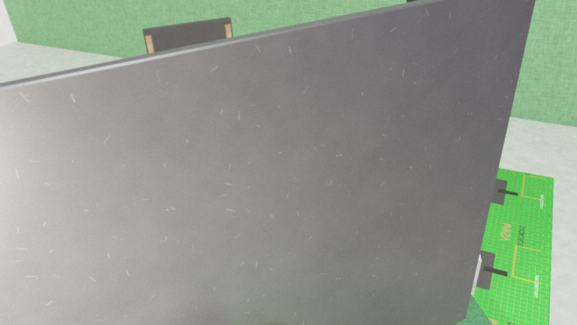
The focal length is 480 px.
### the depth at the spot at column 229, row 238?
30.8 cm

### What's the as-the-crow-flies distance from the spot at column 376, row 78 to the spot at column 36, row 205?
20.5 cm

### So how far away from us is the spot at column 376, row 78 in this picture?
30.2 cm

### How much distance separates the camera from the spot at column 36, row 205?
24.0 cm

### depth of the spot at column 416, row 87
32.1 cm

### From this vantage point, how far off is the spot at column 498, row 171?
98.8 cm

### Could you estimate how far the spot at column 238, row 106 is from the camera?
26.6 cm

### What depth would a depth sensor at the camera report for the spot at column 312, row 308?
38.1 cm

